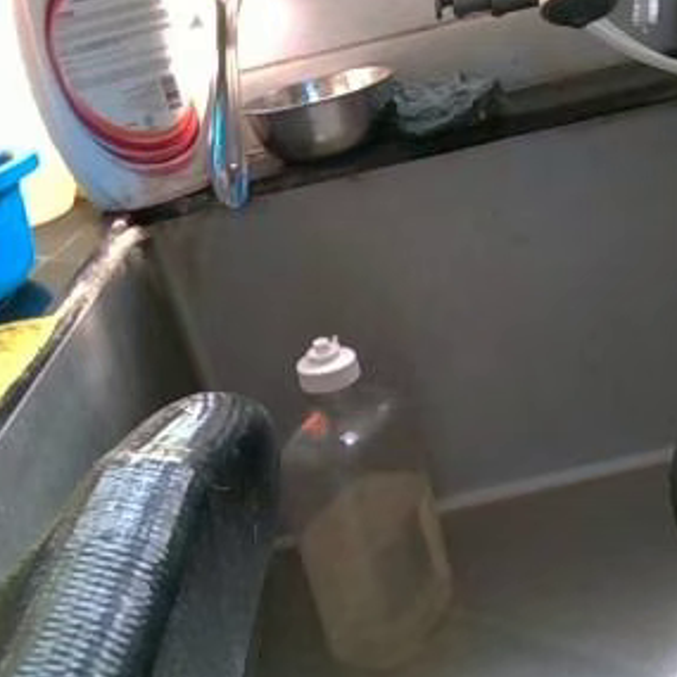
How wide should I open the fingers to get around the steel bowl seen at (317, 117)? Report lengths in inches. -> Around 2.8 in
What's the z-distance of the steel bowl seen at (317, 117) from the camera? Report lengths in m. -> Around 0.493 m
